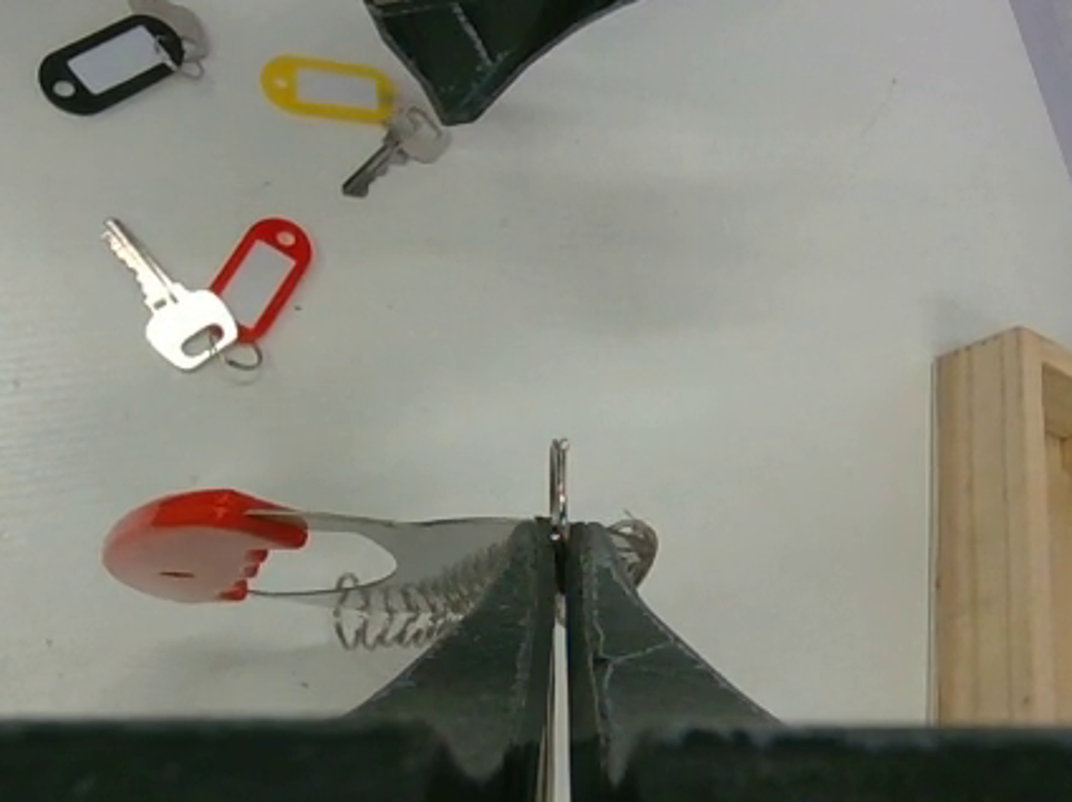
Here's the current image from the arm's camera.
Q: Using top-left origin pixel coordinates, which of the yellow tag at pixel (x=283, y=79) or the red-tagged key at pixel (x=266, y=268) has the maximum vertical coordinate?
A: The red-tagged key
Q: Reading the photo row by row from the bottom, which of the yellow tag at pixel (x=283, y=79) or the red-tagged key at pixel (x=266, y=268) would you reach first?
A: The red-tagged key
Q: To reach the red-tagged key at pixel (x=266, y=268) from the image centre, should the gripper move away from or towards the image's left edge?
A: Towards
